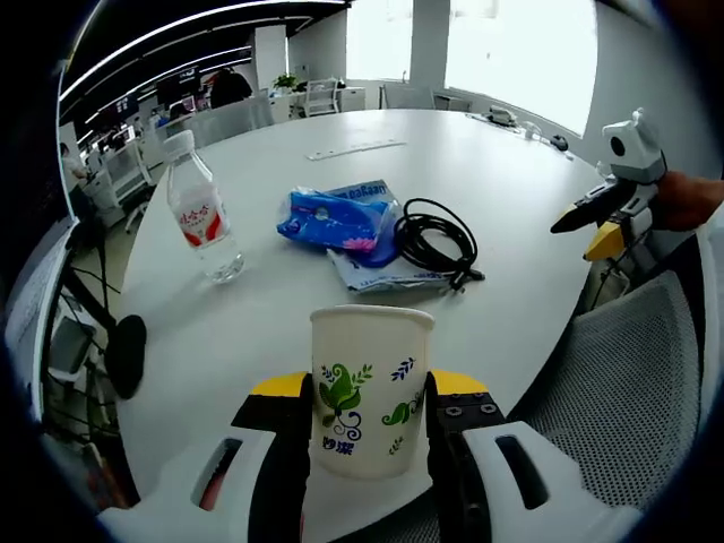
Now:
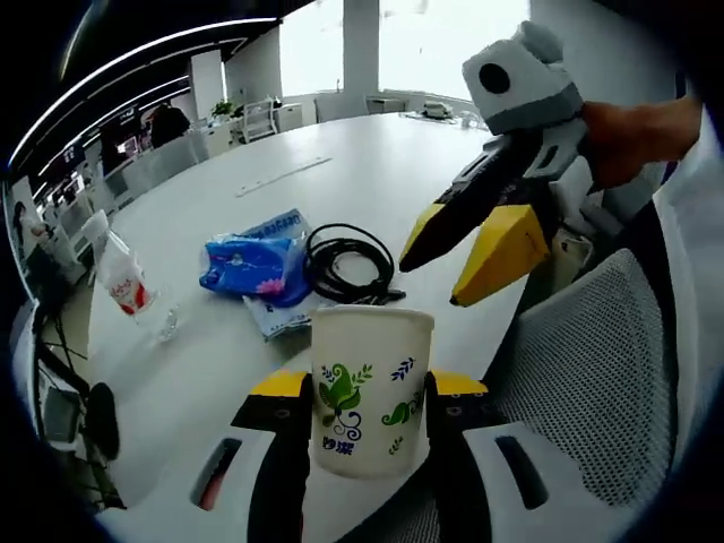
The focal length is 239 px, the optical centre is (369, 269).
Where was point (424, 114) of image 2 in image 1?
[490, 119]
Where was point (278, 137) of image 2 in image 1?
[347, 115]
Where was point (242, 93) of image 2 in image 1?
[305, 69]
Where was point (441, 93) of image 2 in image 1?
[504, 100]
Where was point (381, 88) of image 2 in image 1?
[447, 86]
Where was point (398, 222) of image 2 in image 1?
[475, 212]
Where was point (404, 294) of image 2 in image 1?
[483, 277]
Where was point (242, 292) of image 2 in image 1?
[326, 245]
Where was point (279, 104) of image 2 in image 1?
[343, 85]
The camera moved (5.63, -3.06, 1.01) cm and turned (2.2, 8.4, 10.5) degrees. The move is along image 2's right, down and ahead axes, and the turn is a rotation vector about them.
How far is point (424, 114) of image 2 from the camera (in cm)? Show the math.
Match in image 1: (490, 119)
Lens distortion: too large to triangulate
Estimated depth ≈ 142.2 cm
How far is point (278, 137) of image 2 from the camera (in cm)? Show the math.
Match in image 1: (347, 115)
Lens distortion: too large to triangulate
Estimated depth ≈ 91.3 cm
